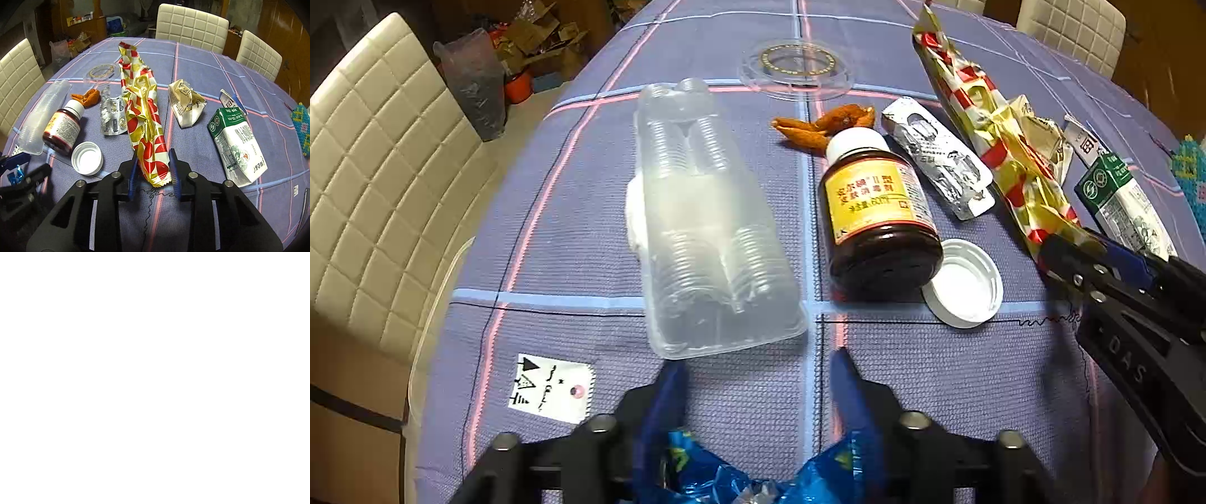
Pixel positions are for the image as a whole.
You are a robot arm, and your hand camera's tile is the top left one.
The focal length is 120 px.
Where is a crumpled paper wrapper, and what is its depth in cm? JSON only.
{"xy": [186, 103], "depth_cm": 15.9}
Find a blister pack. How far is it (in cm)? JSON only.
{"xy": [113, 116], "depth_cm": 15.8}
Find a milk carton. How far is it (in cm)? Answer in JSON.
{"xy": [236, 143], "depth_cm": 11.1}
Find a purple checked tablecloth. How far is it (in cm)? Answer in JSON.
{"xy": [203, 64], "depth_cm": 30.8}
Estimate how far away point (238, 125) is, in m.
0.126
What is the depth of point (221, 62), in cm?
35.4
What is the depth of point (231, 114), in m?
0.136
